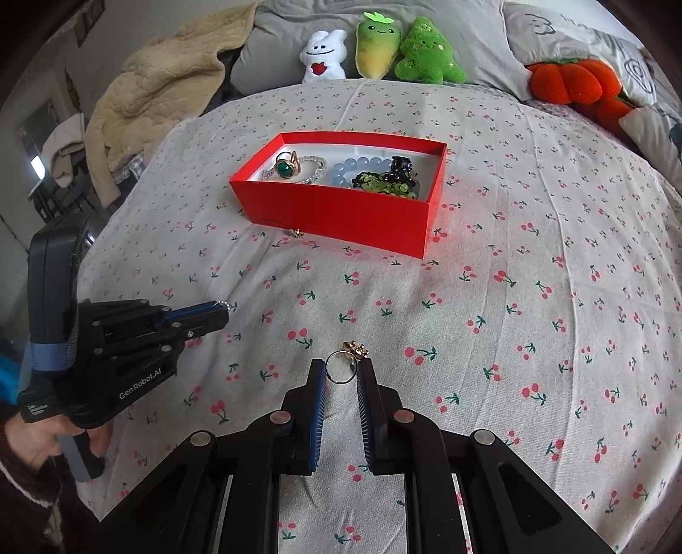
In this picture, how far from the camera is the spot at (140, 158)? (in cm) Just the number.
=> 60
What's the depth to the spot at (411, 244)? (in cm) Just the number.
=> 19
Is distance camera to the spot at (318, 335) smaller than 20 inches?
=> Yes
